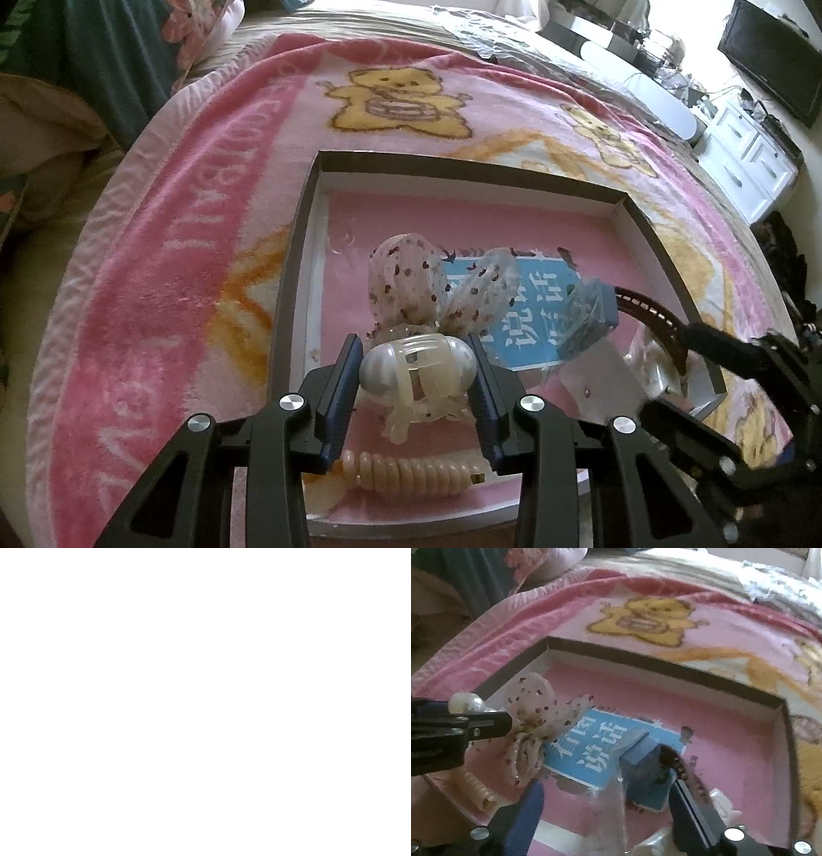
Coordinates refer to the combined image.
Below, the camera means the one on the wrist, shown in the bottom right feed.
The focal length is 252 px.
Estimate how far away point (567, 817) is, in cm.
17.8
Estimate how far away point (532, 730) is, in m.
0.207
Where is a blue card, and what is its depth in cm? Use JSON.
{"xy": [597, 752], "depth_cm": 21.9}
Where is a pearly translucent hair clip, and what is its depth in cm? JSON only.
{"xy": [465, 703], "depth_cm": 16.1}
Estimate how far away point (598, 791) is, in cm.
19.3
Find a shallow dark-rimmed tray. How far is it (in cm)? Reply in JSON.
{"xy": [648, 662], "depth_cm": 27.4}
